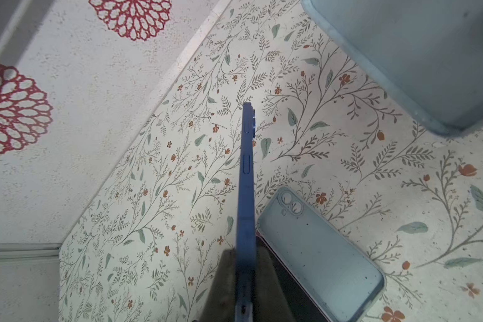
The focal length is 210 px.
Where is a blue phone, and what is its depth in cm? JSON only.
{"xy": [246, 226], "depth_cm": 8.3}
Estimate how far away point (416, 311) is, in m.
0.197
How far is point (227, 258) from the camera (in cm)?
8.5
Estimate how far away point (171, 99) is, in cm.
55.6
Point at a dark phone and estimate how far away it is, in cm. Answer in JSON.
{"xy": [311, 317], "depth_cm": 23.4}
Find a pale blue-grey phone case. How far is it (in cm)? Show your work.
Location: (340, 278)
Edge pixels: (296, 278), (339, 233)
Size in pixels = √((339 - 296)² + (278 - 233)²) = 62 px
True size ≈ 7.5 cm
Distance from the camera = focal length · true size / size in pixels = 210 · 7.5 / 62 = 25.4 cm
